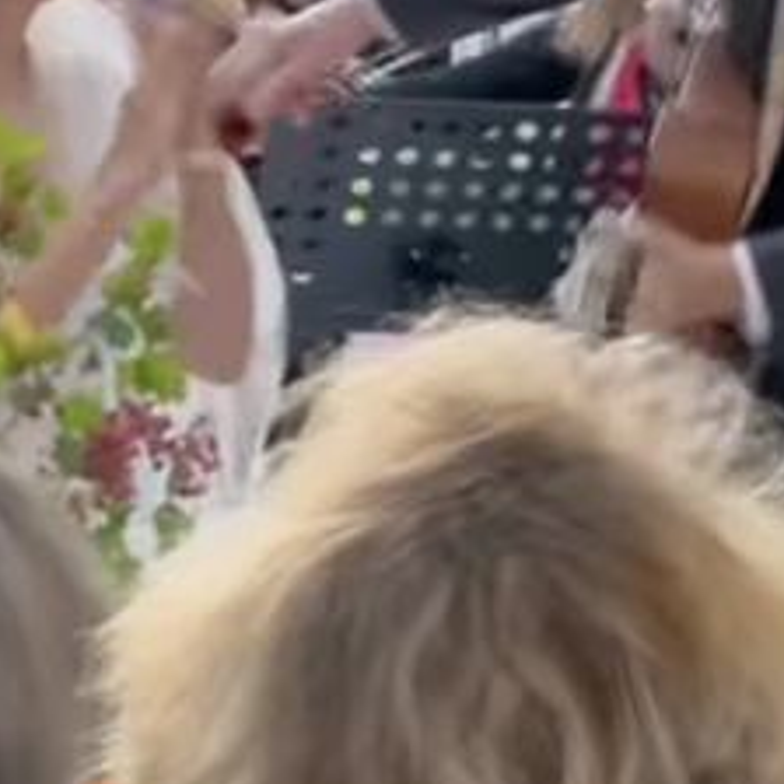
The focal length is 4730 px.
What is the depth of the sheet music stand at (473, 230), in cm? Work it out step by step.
Endpoints: (268, 232), (646, 132)
True span ≈ 38.9 cm
Apparent span = √((646 - 268)² + (232 - 132)²) = 391 px
Distance = focal length × true span / apparent span = 4730 × 38.9 / 391 = 470.6 cm
